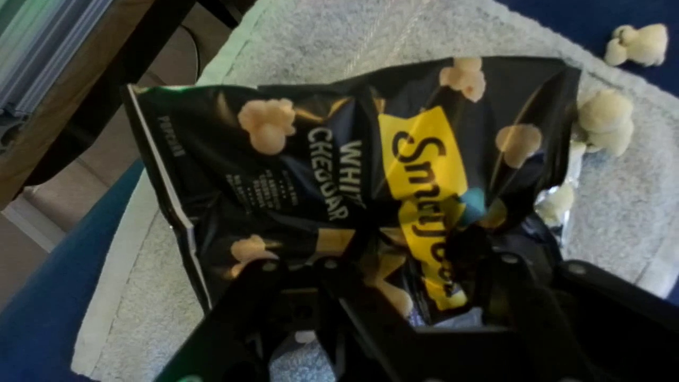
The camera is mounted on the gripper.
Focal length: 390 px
1. Which one is farther, camera-wise: the spot at pixel (x=453, y=159) or the towel at (x=329, y=36)?
towel at (x=329, y=36)
2. Which one is farther, camera-wise: the spot at pixel (x=397, y=35) or the spot at pixel (x=11, y=284)?
spot at pixel (x=11, y=284)
3. Which one is farther, camera-wise: the spot at pixel (x=639, y=203) or the spot at pixel (x=499, y=65)?
spot at pixel (x=639, y=203)
4. Which one is farther, camera-wise: the spot at pixel (x=213, y=347) or the spot at pixel (x=1, y=128)?
spot at pixel (x=1, y=128)
5. Tell me how far it is between the spot at pixel (x=397, y=35) and the spot at pixel (x=639, y=203). Answer in millimeters. Digits only.
130
6. Compute the norm of the vector from the towel at (x=329, y=36) to the spot at pixel (x=213, y=347). Answer in millimeters. Digits only.
133
